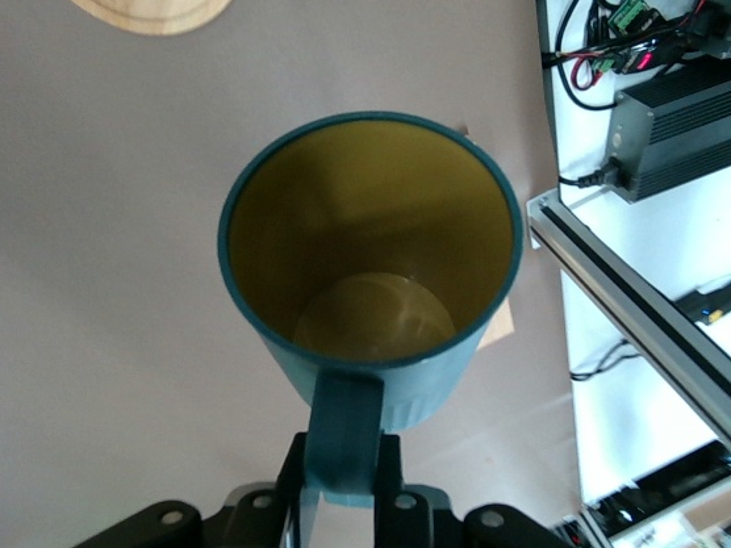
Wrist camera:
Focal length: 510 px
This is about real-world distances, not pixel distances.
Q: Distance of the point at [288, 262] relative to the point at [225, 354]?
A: Around 44.1cm.
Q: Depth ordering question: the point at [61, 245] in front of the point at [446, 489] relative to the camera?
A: Yes.
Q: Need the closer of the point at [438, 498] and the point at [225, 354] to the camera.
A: The point at [438, 498].
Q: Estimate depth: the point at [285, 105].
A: Around 43.3cm.
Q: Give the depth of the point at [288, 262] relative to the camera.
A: Around 18.2cm.
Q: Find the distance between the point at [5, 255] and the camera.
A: Around 43.6cm.
